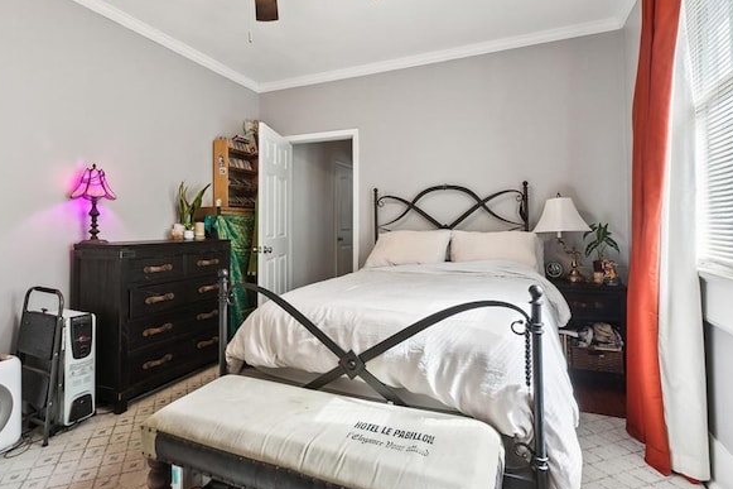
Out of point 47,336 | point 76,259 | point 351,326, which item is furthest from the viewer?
point 76,259

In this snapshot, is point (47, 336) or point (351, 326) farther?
point (47, 336)

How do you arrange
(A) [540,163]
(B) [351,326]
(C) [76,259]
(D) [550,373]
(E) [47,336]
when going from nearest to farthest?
(D) [550,373] < (B) [351,326] < (E) [47,336] < (C) [76,259] < (A) [540,163]

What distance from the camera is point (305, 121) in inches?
159

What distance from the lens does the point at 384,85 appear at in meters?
3.70

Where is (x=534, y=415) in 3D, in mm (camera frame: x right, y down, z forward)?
(520, 527, 1140)

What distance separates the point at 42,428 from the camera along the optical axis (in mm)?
2116

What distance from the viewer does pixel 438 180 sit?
11.5 ft

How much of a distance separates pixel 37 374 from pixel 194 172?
1962 millimetres

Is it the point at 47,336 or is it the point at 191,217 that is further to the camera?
the point at 191,217

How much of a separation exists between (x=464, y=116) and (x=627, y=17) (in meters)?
1.37

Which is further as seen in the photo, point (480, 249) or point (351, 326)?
point (480, 249)

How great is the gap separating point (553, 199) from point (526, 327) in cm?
210

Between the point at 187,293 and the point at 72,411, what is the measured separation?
97 cm

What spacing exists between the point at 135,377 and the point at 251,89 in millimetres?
3160

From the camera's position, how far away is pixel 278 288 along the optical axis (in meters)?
3.92

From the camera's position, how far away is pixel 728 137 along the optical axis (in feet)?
5.01

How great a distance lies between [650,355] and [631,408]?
0.41 metres

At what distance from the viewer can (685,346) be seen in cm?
167

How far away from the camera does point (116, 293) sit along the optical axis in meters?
2.34

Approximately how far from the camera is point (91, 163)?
8.54 feet

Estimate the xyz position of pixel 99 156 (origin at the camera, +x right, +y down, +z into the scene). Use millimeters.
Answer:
(-1953, -647, 2649)

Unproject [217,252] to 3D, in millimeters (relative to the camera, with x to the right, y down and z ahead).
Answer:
(-1284, 64, 3149)
